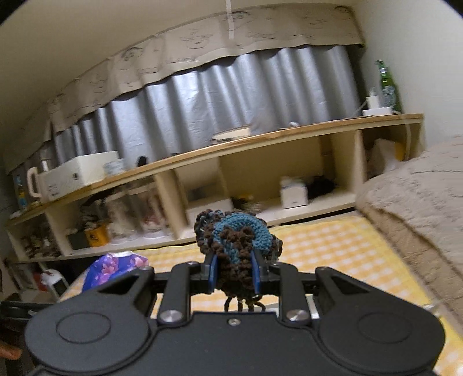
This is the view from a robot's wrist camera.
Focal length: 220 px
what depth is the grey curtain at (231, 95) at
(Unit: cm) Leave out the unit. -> 90.1
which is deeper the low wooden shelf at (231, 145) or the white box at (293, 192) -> white box
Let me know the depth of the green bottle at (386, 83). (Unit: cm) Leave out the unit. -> 66.9
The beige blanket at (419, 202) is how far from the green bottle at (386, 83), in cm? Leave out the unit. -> 65.6
